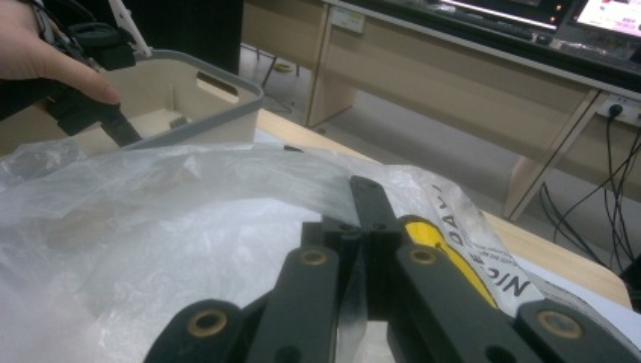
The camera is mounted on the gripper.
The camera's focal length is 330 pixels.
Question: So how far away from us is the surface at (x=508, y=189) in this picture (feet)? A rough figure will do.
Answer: 6 feet.

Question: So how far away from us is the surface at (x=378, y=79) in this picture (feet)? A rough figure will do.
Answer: 5 feet.

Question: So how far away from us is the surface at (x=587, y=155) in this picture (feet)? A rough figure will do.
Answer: 4 feet.

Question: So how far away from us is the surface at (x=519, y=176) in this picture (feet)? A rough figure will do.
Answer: 6 feet.

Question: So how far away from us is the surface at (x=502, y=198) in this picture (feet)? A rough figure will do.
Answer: 6 feet.

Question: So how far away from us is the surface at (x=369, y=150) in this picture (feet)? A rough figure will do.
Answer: 6 feet.

